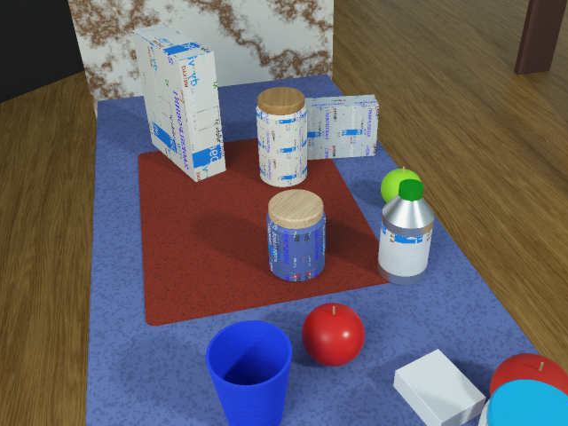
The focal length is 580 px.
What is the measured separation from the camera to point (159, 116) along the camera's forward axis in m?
1.004

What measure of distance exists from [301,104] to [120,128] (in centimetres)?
43.2

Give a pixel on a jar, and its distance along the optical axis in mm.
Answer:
(295, 235), 721 mm

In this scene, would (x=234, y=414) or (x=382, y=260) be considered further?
(x=382, y=260)

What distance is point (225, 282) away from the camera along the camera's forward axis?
77.8 cm

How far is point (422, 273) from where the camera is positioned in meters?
0.763

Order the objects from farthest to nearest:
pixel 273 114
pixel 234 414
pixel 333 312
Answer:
pixel 273 114 > pixel 333 312 > pixel 234 414

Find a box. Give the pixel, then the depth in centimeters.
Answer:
[342,126], 99.0 centimeters

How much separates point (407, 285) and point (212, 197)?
1.145 feet

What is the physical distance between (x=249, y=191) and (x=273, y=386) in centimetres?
45.9

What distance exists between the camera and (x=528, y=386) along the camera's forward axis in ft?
1.622

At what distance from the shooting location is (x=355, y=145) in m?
1.014

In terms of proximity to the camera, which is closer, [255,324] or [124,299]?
[255,324]

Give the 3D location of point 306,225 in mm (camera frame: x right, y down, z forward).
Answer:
(28, 16, 719)

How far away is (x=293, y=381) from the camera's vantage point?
2.130 ft

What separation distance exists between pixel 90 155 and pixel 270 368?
93.75 inches

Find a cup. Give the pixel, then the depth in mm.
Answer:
(250, 365), 616 mm

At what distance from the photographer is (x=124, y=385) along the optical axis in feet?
2.142

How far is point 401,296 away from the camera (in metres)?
0.750

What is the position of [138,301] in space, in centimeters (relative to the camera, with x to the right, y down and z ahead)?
(-18.8, 11.4, 75.9)
